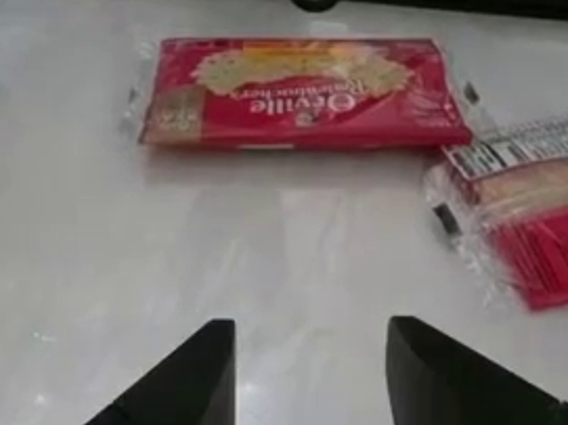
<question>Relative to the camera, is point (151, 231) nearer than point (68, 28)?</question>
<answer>yes</answer>
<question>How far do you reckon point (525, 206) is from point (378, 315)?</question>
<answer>87 millimetres</answer>
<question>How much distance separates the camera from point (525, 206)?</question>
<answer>304 millimetres</answer>
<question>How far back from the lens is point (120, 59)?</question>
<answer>398 millimetres</answer>
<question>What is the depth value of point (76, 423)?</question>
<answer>231 millimetres</answer>
